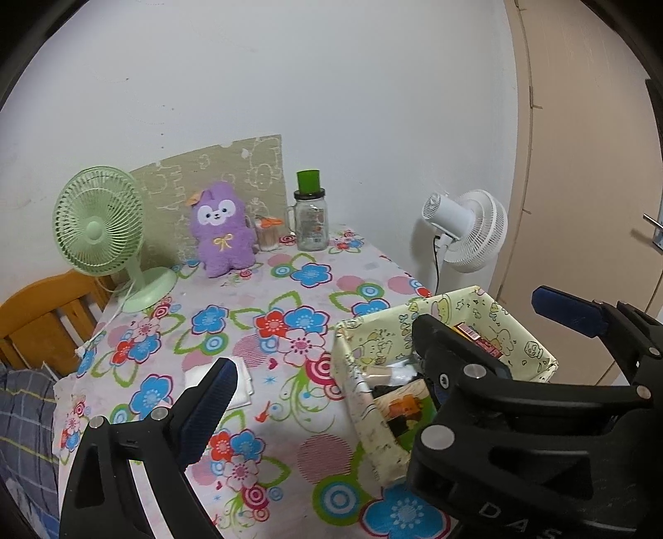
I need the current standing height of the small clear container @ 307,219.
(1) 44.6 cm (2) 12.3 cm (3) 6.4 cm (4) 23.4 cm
2
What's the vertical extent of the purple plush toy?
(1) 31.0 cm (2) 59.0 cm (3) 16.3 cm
3
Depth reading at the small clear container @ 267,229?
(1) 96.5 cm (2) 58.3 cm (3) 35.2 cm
2
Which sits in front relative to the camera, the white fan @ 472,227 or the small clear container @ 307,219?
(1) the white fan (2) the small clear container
2
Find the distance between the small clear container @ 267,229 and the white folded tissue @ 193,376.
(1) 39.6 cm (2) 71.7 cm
1
